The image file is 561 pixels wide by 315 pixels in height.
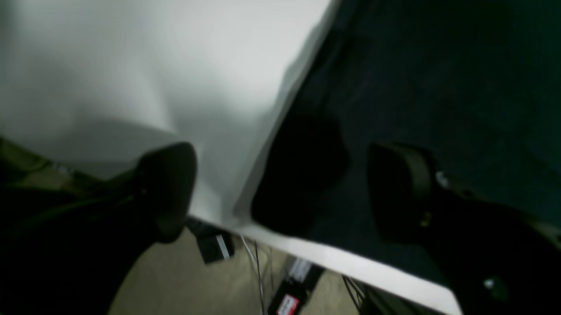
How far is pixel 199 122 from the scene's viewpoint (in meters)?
0.13

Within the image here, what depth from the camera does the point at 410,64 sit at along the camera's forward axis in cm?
14.4

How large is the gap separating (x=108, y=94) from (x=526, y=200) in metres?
0.26

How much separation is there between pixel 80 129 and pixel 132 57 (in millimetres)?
46

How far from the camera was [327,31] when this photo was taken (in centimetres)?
13.4

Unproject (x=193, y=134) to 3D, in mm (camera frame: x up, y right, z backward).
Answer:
(14, -50, -130)

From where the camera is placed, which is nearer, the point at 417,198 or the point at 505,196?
the point at 417,198

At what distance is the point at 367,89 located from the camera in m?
0.14

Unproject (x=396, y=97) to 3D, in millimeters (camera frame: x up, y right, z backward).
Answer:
(38, 67, -143)

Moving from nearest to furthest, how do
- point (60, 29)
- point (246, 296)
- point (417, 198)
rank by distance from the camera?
point (417, 198) → point (60, 29) → point (246, 296)

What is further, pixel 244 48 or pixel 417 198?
pixel 244 48

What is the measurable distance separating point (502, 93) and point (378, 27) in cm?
9.3

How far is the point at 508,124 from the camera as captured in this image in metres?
0.15

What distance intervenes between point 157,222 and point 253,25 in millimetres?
111

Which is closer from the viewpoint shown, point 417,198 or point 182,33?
point 417,198

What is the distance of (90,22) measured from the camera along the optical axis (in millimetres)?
121

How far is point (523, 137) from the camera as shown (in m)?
0.15

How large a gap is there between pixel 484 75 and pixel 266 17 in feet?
0.46

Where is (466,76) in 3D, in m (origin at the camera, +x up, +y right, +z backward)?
(0.052, 0.114, -0.148)

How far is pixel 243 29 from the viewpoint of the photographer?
0.13 metres

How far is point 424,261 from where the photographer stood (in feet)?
0.48

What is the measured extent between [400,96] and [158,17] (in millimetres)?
143

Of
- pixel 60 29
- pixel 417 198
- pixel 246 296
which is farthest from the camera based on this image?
pixel 246 296
